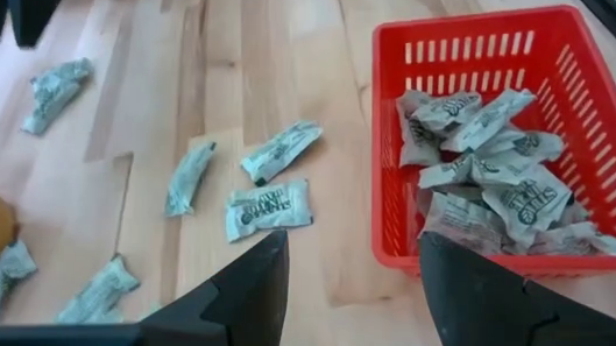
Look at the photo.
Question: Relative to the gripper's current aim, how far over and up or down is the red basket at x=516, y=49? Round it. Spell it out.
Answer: Eleven centimetres right, then five centimetres up.

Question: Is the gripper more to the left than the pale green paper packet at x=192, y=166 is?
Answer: Nope.

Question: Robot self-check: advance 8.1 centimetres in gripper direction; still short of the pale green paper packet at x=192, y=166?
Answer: Yep.

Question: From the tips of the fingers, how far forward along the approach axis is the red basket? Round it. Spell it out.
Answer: Fourteen centimetres.

